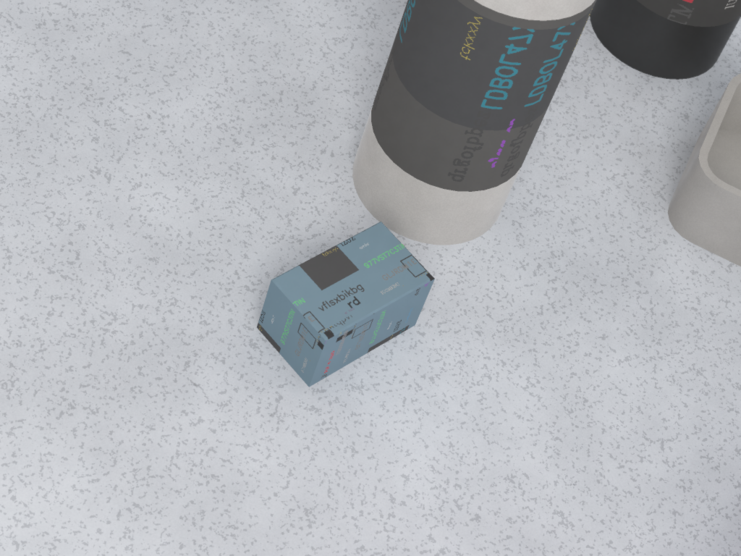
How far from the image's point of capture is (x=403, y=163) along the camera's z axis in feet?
2.616

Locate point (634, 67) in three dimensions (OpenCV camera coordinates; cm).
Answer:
(14.2, -11.3, 93.8)

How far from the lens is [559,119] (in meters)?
0.902

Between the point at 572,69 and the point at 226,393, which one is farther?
the point at 572,69

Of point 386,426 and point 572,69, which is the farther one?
point 572,69

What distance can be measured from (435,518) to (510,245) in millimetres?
161

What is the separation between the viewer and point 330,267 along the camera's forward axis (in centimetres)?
75.9

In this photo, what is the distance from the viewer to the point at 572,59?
0.932 m

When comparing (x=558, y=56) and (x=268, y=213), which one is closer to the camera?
(x=558, y=56)

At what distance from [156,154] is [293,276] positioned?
115 millimetres

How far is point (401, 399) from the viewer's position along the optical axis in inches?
30.36

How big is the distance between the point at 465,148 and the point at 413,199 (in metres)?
0.045

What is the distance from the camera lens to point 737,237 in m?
0.855

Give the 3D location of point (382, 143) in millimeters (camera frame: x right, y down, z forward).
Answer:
(5, -62, 803)

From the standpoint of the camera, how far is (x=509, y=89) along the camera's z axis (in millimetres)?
748

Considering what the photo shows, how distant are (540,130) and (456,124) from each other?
137 mm

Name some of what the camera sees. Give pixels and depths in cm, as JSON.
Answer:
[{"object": "box", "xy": [344, 302], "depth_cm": 74.9}]

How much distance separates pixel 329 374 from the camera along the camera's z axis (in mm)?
769
